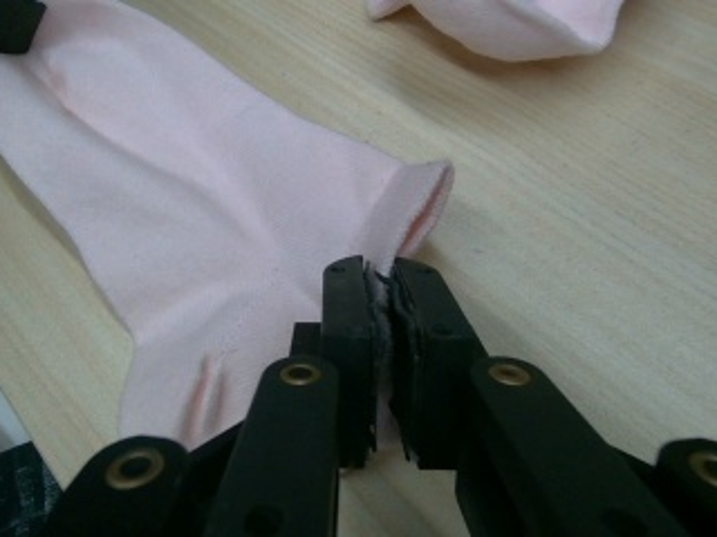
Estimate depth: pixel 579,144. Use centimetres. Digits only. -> 13.4
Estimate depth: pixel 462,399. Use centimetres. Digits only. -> 7.4
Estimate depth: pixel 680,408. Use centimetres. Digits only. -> 10.8
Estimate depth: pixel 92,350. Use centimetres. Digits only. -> 13.1
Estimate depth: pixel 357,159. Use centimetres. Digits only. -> 12.1
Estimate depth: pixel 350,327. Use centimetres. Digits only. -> 7.6
